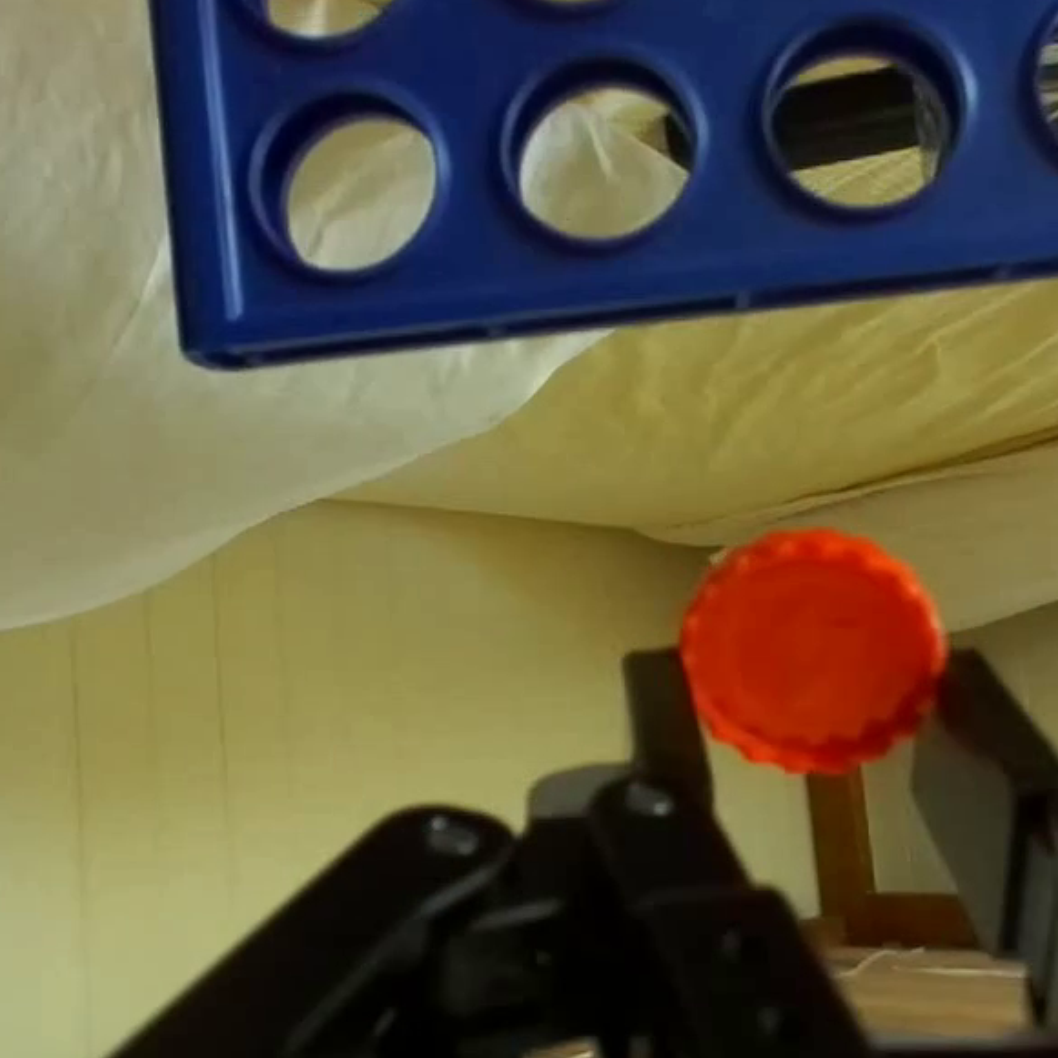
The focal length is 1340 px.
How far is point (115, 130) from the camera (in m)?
0.453
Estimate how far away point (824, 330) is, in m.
1.069
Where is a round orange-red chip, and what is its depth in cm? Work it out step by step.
Pixel: (813, 643)
Endpoints: (756, 541), (866, 760)
Apparent size = sqrt((866 - 756)^2 + (760 - 541)^2) = 245 px
True size ≈ 2.9 cm
Distance = focal length * true size / apparent size = 1340 * 2.9 / 245 = 15.9 cm
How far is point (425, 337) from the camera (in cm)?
18.9
